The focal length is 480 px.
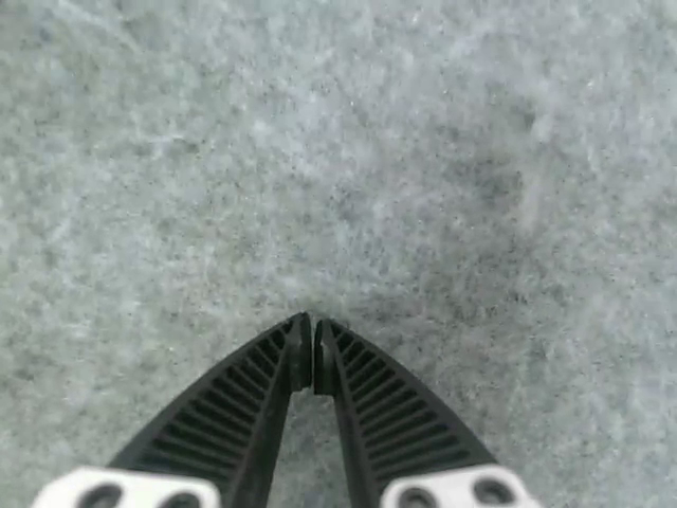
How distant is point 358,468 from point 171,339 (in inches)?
2.75

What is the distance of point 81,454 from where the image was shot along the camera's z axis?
0.122 meters

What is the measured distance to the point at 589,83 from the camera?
17.2 cm

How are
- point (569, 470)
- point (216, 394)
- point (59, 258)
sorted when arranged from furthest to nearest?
point (569, 470) → point (59, 258) → point (216, 394)

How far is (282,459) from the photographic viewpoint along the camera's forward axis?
132mm

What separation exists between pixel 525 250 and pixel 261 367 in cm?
9.4

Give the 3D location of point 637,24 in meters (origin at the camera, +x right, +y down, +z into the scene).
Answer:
(0.110, -0.087, 0.181)

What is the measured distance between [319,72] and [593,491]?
0.516 feet

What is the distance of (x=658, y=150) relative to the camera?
0.174 meters

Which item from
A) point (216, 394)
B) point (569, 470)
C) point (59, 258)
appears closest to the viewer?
point (216, 394)

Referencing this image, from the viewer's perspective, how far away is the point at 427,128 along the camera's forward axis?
6.15 inches

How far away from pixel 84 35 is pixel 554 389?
0.178m

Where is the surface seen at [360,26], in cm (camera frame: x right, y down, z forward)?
(0.4, -7.5, 15.7)

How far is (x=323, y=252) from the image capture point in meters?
0.143

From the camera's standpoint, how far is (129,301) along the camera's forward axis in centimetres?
13.0

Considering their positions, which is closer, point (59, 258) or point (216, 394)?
point (216, 394)

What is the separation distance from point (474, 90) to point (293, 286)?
0.090 m

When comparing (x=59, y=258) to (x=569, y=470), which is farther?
(x=569, y=470)

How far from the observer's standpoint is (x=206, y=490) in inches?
2.83

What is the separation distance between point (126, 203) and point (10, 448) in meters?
0.069

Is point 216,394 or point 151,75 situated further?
point 151,75

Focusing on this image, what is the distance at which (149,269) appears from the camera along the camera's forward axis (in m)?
0.132

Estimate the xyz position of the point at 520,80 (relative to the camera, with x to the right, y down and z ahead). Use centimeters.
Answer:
(6.0, -6.0, 16.6)
